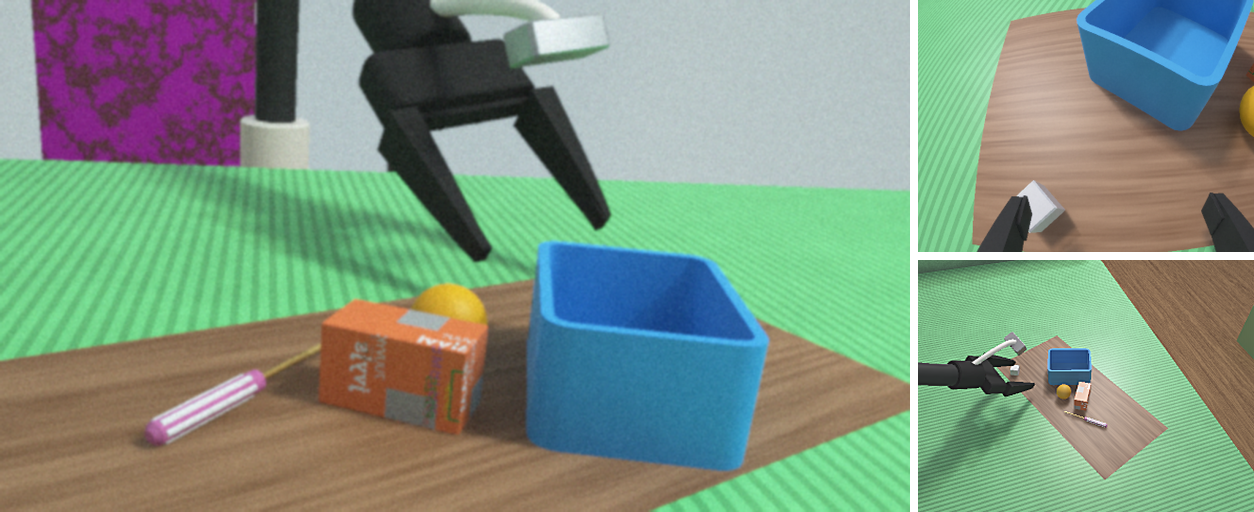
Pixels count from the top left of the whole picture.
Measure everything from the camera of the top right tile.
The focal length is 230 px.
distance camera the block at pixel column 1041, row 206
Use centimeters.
13.6 centimeters
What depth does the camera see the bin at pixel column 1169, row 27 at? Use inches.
8.4 inches
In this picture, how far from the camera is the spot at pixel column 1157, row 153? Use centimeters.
16.4 centimeters
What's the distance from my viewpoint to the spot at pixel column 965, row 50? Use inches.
9.9 inches
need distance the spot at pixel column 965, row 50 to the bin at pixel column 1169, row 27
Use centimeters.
24.5 centimeters
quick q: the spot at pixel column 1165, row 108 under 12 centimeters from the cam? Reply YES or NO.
NO
